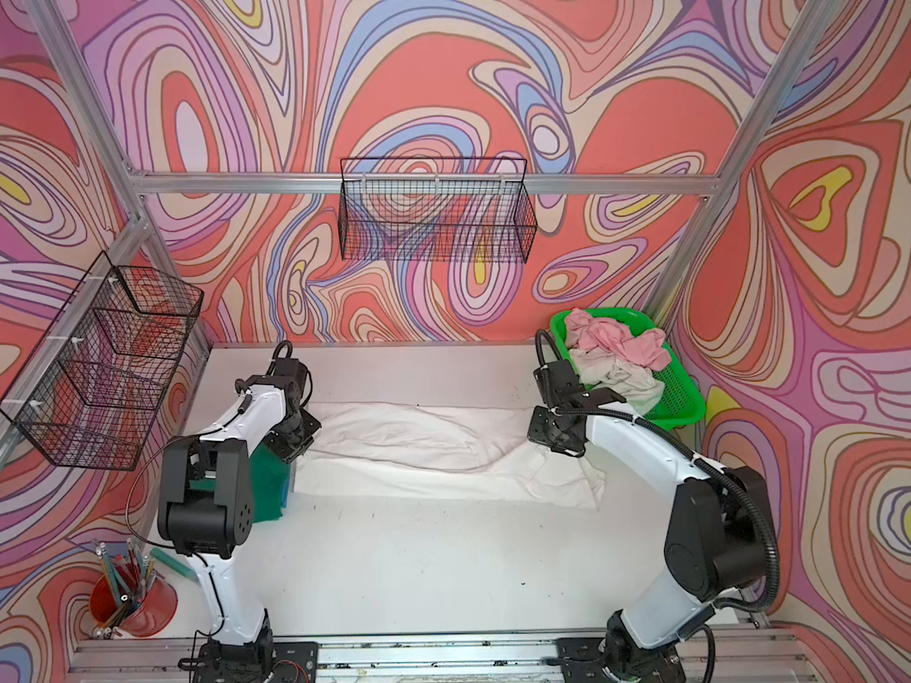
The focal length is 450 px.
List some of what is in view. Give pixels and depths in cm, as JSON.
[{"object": "red pen cup", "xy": [152, 615], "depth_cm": 78.6}, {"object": "pink t shirt", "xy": [648, 348], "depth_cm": 112.8}]
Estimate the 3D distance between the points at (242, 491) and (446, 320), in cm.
83.0
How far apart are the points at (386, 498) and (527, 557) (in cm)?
29.9
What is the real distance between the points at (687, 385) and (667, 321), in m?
0.197
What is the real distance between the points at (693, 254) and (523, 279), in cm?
38.2
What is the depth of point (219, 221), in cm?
100.4
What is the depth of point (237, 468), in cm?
51.7
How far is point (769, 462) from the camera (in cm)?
81.6
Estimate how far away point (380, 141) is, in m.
0.895
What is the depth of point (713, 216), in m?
0.978
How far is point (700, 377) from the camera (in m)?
1.014
